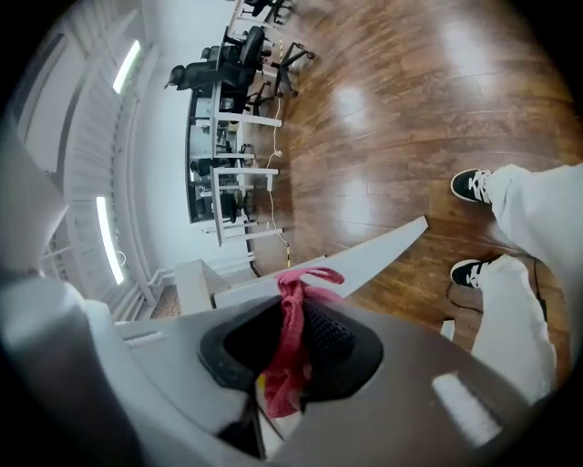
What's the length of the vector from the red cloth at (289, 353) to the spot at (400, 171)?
Roughly 76.4 cm in a straight line.
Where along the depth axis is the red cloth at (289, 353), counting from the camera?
Its depth is about 8.5 cm.
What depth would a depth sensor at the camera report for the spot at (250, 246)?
355.7 cm or so.
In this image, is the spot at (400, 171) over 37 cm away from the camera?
yes
